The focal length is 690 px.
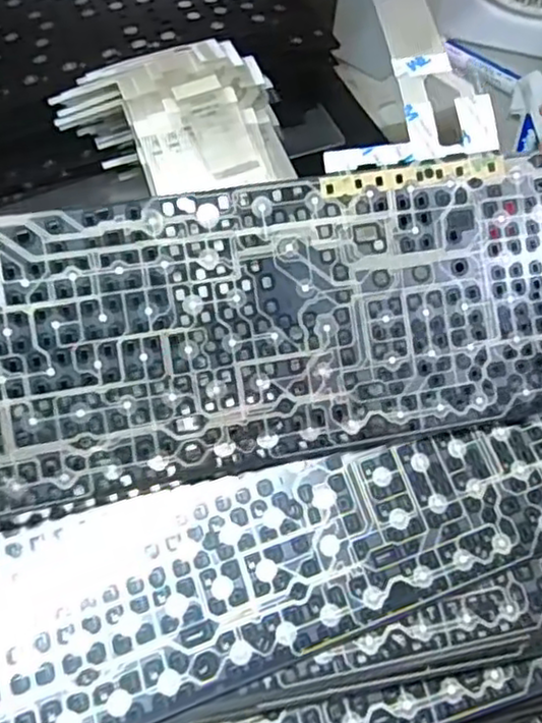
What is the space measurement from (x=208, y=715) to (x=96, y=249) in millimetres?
188

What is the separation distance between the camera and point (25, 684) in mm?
284

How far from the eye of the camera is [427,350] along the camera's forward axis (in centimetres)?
31.6

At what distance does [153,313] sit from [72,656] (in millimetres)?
136

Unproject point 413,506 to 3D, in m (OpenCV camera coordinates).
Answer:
(0.063, 0.063, 0.311)

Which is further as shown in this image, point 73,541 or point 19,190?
point 19,190

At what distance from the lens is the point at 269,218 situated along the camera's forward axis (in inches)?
11.85

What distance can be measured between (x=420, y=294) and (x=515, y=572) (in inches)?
4.98

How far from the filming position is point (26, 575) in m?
0.301

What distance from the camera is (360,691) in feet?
0.946

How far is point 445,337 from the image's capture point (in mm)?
316

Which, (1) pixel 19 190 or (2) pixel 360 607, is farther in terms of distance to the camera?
(1) pixel 19 190

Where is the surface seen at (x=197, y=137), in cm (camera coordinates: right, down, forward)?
(-4.2, -12.8, 39.0)

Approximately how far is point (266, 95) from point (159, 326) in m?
0.204

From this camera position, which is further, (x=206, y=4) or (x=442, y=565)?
(x=206, y=4)

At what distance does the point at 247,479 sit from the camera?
0.315 meters

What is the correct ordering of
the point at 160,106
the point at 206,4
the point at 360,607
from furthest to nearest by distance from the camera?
the point at 206,4
the point at 160,106
the point at 360,607

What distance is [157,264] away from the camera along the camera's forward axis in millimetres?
300

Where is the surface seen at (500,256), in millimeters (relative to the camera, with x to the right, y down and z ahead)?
(107, -49, 314)

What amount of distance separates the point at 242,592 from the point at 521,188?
215mm

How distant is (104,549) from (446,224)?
204 millimetres

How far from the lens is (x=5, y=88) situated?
0.414 meters

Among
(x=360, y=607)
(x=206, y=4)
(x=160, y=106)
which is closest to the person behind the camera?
(x=360, y=607)
